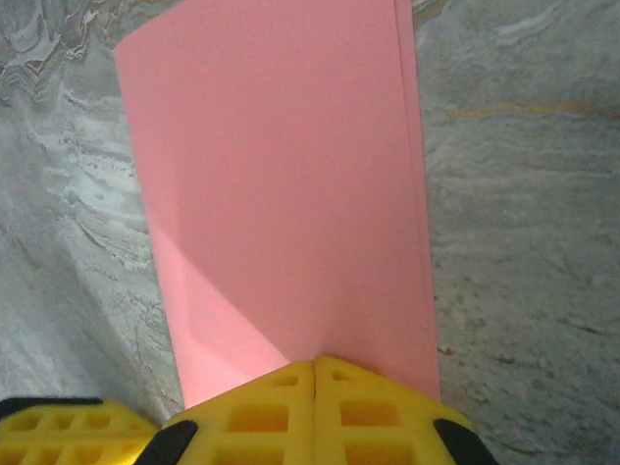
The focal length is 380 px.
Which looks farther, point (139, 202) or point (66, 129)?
point (66, 129)

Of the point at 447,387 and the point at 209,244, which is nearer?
the point at 447,387

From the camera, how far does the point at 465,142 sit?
0.064 m

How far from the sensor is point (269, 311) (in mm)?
101

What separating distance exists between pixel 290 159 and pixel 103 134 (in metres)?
0.095

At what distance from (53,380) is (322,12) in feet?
0.922

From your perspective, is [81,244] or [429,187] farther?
[81,244]

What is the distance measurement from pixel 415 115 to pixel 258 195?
44 millimetres

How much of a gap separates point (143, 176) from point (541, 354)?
12.3cm

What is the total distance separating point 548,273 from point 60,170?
195 millimetres

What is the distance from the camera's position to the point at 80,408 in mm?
160

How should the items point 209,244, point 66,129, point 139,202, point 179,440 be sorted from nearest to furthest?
point 179,440
point 209,244
point 139,202
point 66,129

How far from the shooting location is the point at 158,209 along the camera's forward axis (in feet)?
0.419

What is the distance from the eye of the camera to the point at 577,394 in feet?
0.199

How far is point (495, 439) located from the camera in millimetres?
70

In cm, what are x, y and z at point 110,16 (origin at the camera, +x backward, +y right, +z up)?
(-12.6, -6.6, 7.1)

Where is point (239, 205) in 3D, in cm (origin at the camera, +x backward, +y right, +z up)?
(-10.1, -1.8, 0.7)

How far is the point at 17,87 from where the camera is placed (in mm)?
191

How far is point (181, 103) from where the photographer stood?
108 millimetres

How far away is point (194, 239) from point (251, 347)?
0.037 metres

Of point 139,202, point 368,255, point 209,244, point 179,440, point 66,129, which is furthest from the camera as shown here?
point 66,129

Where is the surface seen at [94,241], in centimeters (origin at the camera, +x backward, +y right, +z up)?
(-16.6, -9.4, -0.4)

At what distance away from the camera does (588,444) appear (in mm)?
61
